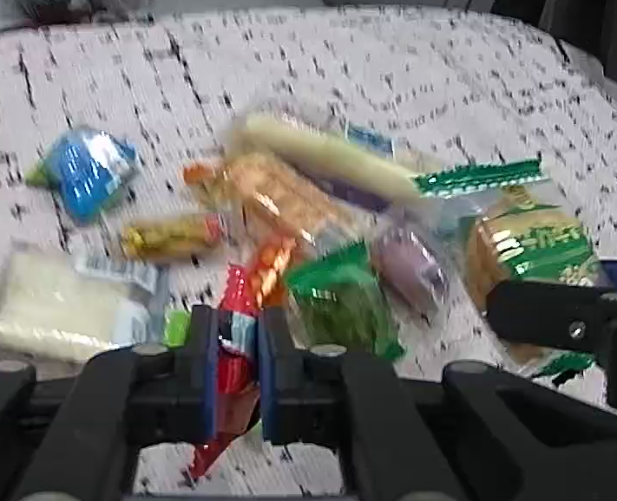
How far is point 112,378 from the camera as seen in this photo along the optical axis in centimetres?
9.2

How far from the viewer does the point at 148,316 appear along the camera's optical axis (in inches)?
9.99

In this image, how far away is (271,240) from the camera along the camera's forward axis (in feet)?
1.001

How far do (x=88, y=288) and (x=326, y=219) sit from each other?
12.2 cm

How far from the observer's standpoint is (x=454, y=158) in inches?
16.32

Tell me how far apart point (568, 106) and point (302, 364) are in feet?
1.506

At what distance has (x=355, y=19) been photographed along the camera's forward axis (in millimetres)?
493

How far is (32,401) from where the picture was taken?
0.289 ft

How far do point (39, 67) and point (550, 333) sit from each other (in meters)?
0.322

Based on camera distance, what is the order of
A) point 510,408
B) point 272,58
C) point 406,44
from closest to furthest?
point 510,408 < point 272,58 < point 406,44

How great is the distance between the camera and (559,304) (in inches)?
6.38

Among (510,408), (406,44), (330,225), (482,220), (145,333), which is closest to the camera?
(510,408)

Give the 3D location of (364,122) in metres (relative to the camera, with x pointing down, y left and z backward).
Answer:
(-0.081, -0.037, -0.407)

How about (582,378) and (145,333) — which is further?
(582,378)

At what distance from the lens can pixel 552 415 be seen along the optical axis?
8.6cm

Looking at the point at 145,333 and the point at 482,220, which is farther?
the point at 145,333

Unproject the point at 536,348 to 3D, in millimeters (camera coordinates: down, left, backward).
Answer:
(30, -68, -183)

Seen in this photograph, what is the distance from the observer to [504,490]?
73mm

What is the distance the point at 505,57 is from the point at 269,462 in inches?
15.99

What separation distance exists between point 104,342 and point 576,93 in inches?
17.18

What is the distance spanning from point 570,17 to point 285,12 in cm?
31.7

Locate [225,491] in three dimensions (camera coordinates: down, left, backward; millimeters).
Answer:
(94, 30, -238)

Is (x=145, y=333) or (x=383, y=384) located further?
(x=145, y=333)
